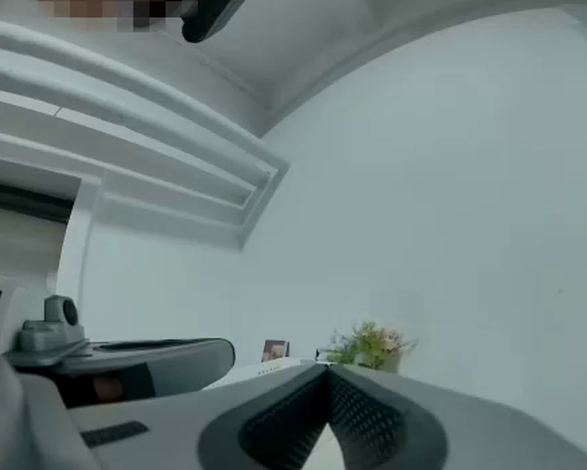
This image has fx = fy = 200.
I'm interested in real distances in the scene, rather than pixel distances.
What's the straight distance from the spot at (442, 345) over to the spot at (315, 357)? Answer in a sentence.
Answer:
The distance from the spot at (442, 345) to the spot at (315, 357) is 54.2 centimetres.
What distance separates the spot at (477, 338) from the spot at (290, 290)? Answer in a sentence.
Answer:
distance from the spot at (477, 338) to the spot at (290, 290) is roughly 84.3 centimetres
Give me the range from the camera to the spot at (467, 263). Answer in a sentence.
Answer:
The estimated depth of the spot at (467, 263) from the camera is 51.2 centimetres.
